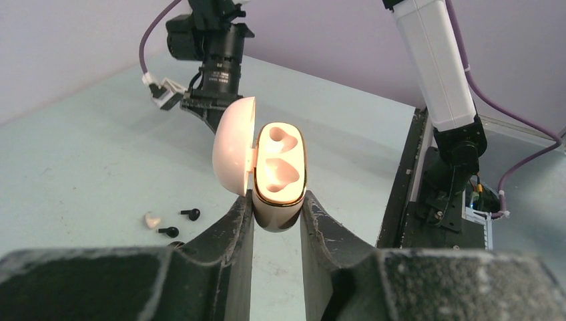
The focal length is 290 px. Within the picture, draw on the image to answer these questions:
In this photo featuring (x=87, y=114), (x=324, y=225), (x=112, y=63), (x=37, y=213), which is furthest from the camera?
(x=112, y=63)

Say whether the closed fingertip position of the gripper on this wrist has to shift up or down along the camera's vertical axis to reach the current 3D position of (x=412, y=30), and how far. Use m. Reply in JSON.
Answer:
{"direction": "up", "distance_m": 0.173}

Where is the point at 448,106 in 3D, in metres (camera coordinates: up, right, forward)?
(0.073, 0.220, 0.383)

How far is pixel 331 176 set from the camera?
0.52 m

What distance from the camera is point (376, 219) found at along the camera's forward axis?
0.46m

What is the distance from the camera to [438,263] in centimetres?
3.4

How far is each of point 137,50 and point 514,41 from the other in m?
0.88

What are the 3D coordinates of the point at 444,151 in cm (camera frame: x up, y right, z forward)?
(1.5, 24.0, 43.1)

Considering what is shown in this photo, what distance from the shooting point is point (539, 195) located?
1.714 ft

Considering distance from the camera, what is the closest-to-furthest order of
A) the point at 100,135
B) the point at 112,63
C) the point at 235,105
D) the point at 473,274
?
the point at 473,274 → the point at 235,105 → the point at 100,135 → the point at 112,63

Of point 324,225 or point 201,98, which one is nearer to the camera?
point 324,225

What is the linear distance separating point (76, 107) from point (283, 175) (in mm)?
663

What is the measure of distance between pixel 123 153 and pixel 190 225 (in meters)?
0.21

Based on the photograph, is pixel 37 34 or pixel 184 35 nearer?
pixel 184 35

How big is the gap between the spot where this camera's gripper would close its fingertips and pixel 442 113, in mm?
336

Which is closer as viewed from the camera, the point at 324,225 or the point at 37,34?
the point at 324,225

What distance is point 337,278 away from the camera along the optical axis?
2.05 inches

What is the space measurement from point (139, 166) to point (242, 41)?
0.27 m

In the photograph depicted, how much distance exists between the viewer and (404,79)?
0.74 meters

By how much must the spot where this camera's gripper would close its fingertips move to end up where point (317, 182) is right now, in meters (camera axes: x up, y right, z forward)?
(-0.020, 0.059, 0.354)

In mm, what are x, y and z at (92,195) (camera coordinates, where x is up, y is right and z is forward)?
(-53, -300, 443)

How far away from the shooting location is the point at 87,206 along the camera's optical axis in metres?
0.43

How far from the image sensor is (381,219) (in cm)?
45.7

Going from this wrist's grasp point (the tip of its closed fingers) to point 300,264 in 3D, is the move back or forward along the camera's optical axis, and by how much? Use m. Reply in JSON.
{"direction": "forward", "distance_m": 0.241}

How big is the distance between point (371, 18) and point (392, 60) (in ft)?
0.38

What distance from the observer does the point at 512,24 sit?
57.6 cm

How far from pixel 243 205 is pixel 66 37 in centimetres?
70.2
